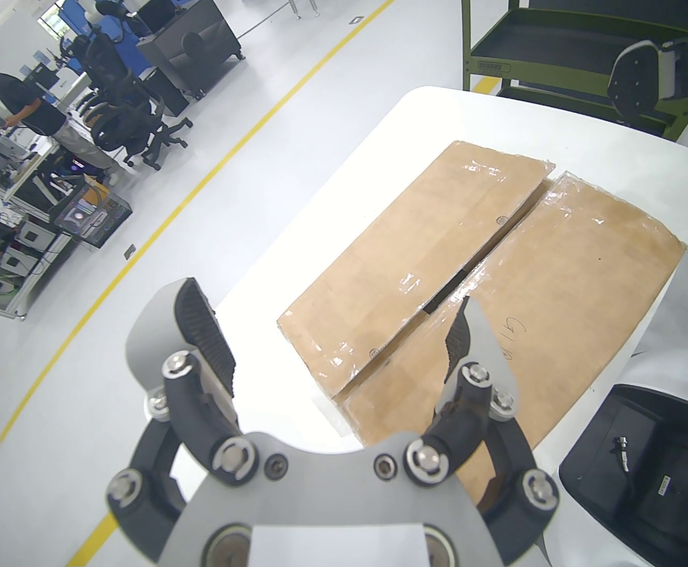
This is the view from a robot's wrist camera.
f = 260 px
Between the box at (499, 259) and the green shelf cart at (544, 49), which is further from where the shot was taken?
a: the box
b: the green shelf cart
b
Between the point at (497, 514) and the point at (91, 274), which is further from where the shot was taken?
a: the point at (497, 514)
b: the point at (91, 274)
b
Between the point at (262, 267) and the point at (594, 330), which is further from where the shot was taken?
a: the point at (594, 330)
b: the point at (262, 267)
b
